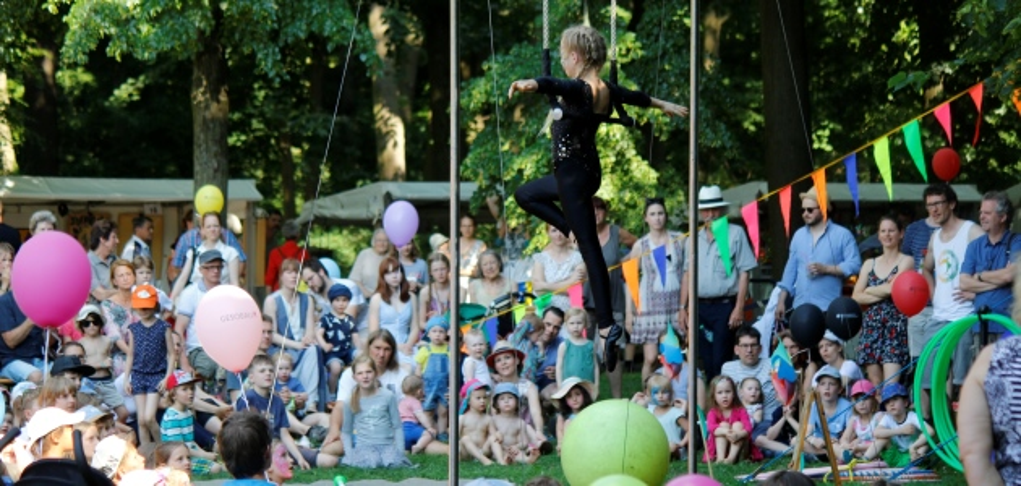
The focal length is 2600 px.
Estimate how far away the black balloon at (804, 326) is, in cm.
1304.6
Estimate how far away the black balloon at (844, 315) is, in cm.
1418.6
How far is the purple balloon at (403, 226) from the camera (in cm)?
1981.9
